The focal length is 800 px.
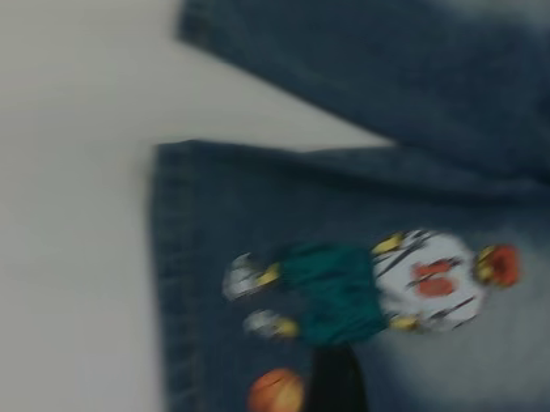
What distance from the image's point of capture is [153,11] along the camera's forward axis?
49.9cm

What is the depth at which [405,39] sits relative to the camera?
20.68 inches

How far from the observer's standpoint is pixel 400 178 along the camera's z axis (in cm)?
47.2

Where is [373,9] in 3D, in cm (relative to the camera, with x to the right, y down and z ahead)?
(6.5, -12.9, 53.2)

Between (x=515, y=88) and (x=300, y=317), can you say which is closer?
(x=300, y=317)

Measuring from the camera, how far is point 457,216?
472 mm

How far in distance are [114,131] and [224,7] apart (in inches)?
4.57

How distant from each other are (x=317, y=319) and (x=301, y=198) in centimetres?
7.2

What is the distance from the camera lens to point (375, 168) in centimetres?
47.1

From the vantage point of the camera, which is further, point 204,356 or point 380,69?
point 380,69

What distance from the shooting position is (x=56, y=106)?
45.5cm

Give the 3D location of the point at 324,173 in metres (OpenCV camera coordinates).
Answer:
(0.028, -0.019, 0.465)

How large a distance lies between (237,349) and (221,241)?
0.06m

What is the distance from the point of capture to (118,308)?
408mm

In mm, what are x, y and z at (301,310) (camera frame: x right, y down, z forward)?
(14, 56, 427)

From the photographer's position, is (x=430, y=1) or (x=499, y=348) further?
(x=430, y=1)

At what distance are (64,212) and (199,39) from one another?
0.14m

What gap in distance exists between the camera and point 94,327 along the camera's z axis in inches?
15.78

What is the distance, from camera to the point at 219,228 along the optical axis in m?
0.44

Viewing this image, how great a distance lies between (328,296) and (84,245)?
0.436 feet

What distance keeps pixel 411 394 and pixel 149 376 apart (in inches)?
5.34
